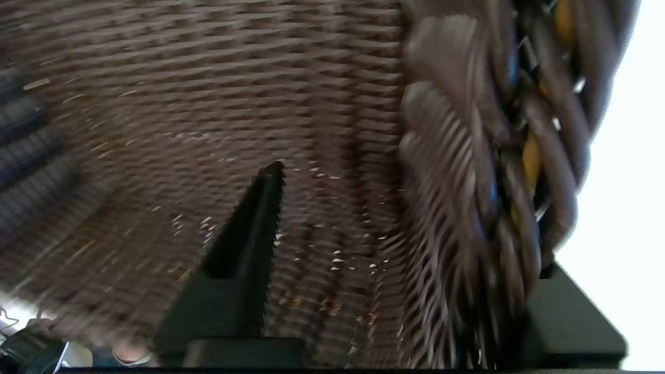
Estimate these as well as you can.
(1) checking depth order, the surface at (629, 108) or the surface at (591, 216) nearer the camera?
A: the surface at (591, 216)
B: the surface at (629, 108)
Solution: B
(2) Is the surface at (612, 209) further back in the scene than the surface at (646, 42)?
A: Yes
B: No
Solution: A
(3) What's the camera depth reading for the surface at (624, 221)?
A: 23.1 centimeters
B: 33.9 centimeters
Solution: A
(4) How much distance separates the camera from the surface at (627, 107)?
A: 20.2 centimeters
B: 43.9 centimeters
Solution: A
(5) How much distance separates the camera from the surface at (629, 221)?
A: 11.7 centimeters
B: 23.0 centimeters
Solution: B
